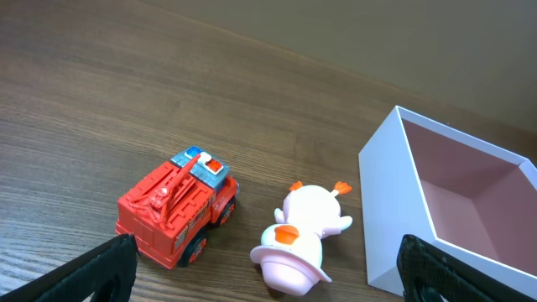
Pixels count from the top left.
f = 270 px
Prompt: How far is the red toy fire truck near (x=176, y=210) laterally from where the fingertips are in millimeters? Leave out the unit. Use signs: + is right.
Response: -59

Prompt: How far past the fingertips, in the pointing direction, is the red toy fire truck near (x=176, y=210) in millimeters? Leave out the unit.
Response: 70

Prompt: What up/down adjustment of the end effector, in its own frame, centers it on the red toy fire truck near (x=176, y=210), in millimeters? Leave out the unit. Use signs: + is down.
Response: 39

